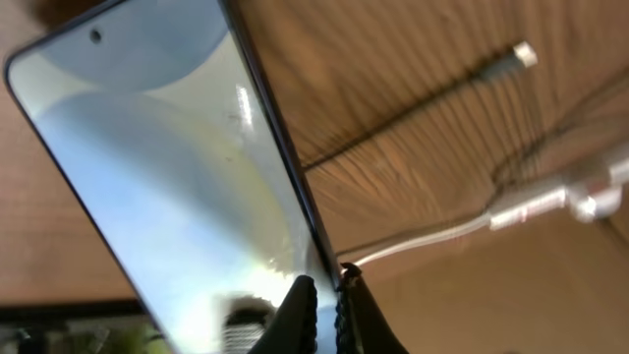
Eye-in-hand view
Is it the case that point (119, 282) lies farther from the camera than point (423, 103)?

yes

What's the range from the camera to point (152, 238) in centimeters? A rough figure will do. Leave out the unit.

10

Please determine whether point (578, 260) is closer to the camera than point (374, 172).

no

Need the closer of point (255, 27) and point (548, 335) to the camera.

point (255, 27)

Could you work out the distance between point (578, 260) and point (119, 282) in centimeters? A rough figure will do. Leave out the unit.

94

